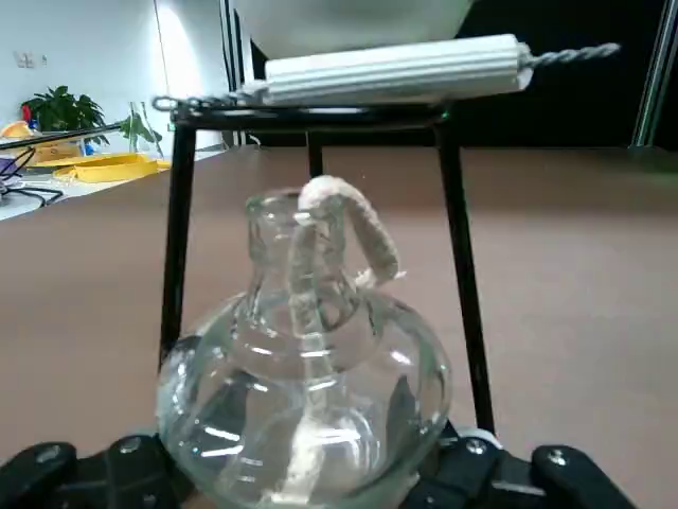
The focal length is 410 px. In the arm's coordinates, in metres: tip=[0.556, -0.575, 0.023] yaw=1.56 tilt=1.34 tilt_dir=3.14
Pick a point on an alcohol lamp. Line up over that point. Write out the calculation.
Alcohol lamp: pixel (302, 407)
Where the gripper would land: (322, 445)
Offset right in the picture ≈ 0.000 m
Offset up in the picture ≈ -0.044 m (measured in the arm's xy plane; from this camera angle, the point appears above the landing spot)
Picture right, in the arm's axes = (cos(yaw), sin(yaw)) = (cos(1.56), sin(1.56)) = (0.011, 1.000)
Picture up, in the arm's axes = (-sin(yaw), cos(yaw)) = (-1.000, 0.011)
Move = offset right × picture right + offset up × picture up = 0.000 × (0.011, 1.000) + (-0.044) × (-1.000, 0.011) = (0.044, 0.000) m
Target = tip + move = (0.556, -0.575) + (0.044, 0.000) = (0.600, -0.575) m
Distance to move = √(0.044² + 0.000²) = 0.044 m
Lined up already (within 0.02 m)? 0.044 ≥ 0.02, so no
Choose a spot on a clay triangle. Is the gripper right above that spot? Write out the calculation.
Clay triangle: pixel (398, 68)
Where the gripper would land: (322, 445)
Offset right in the picture ≈ 0.024 m
Offset up in the picture ≈ -0.032 m (measured in the arm's xy plane; from this camera angle, the point appears above the landing spot)
Picture right, in the arm's axes = (cos(yaw), sin(yaw)) = (cos(1.56), sin(1.56)) = (0.011, 1.000)
Picture up, in the arm's axes = (-sin(yaw), cos(yaw)) = (-1.000, 0.011)
Move = offset right × picture right + offset up × picture up = 0.024 × (0.011, 1.000) + (-0.032) × (-1.000, 0.011) = (0.032, 0.024) m
Target = tip + move = (0.556, -0.575) + (0.032, 0.024) = (0.588, -0.551) m
Distance to move = √(0.032² + 0.024²) = 0.040 m
Lined up (within 0.02 m)? 0.040 ≥ 0.02, so no
